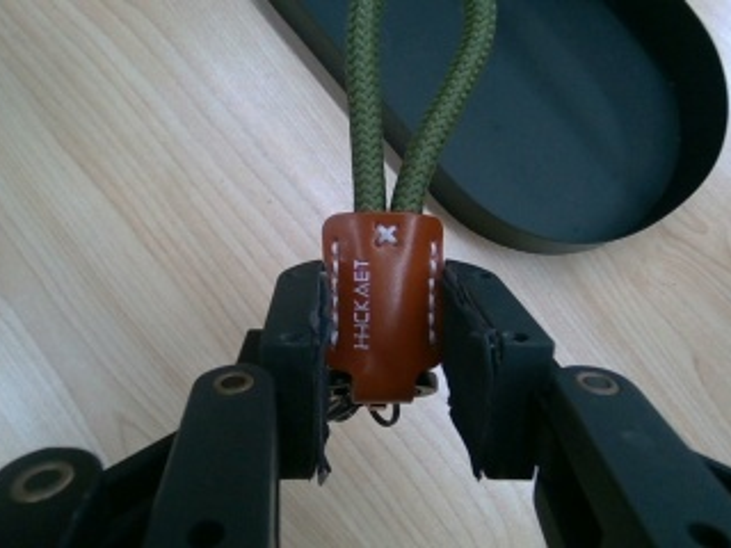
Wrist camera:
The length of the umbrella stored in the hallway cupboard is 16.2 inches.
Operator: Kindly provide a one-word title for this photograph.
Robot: Grasp
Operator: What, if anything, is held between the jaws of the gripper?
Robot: The gripper is holding a reddish-brown, leather-like tab with white stitching, attached to a looped green cord.
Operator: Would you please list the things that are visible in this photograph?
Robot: The photograph shows a black gripper, a reddish-brown tab on a green braided cord, a dark tray with a rounded end, and a light wood-grain surface.
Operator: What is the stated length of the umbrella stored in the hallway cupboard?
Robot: The stated length of the umbrella is 16.2 inches.
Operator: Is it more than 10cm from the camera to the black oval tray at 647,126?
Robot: Yes
